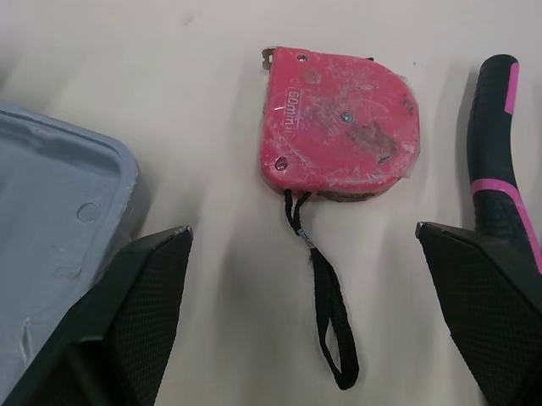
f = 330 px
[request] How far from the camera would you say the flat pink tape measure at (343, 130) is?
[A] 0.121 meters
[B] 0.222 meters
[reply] A
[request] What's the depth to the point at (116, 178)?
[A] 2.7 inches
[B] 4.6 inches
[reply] B
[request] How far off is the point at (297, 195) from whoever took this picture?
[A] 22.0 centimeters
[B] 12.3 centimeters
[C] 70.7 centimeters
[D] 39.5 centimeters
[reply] B
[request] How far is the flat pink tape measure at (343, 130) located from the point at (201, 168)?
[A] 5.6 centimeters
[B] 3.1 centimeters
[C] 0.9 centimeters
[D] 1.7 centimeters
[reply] A
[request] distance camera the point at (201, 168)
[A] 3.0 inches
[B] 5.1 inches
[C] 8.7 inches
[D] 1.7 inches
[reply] B
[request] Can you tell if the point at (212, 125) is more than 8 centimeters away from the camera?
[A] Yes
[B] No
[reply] A
